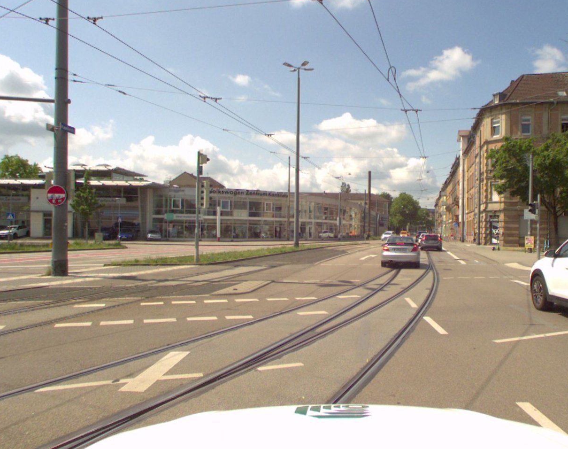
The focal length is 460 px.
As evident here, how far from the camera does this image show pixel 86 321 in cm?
779

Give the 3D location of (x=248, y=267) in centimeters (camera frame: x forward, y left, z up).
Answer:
(1798, 129, -168)

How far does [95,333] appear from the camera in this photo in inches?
275

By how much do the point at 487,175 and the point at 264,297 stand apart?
1796 inches

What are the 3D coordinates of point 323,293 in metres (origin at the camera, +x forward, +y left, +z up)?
(11.10, -1.02, -1.67)

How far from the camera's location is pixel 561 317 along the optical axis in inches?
297

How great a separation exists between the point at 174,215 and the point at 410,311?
5765 cm

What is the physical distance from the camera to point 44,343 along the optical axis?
6.41 metres

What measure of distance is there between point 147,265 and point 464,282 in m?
12.0

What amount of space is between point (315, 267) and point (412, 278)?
4.60 m

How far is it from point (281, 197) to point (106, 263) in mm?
49694

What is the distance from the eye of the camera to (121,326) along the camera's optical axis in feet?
24.2

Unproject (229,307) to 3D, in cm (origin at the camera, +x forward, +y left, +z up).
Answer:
(917, 103, -163)

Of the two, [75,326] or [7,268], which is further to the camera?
[7,268]

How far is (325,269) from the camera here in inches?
684

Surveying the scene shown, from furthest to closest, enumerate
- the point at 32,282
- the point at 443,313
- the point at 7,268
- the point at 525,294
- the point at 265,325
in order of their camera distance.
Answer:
the point at 7,268 > the point at 32,282 > the point at 525,294 > the point at 443,313 > the point at 265,325

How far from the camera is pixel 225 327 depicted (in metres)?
7.25

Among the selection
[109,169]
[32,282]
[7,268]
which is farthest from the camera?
[109,169]

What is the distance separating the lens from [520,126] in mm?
46716

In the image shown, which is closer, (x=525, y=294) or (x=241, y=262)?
(x=525, y=294)

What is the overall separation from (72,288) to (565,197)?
40.1 meters

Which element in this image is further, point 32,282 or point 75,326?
point 32,282

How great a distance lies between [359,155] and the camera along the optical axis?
82.0ft
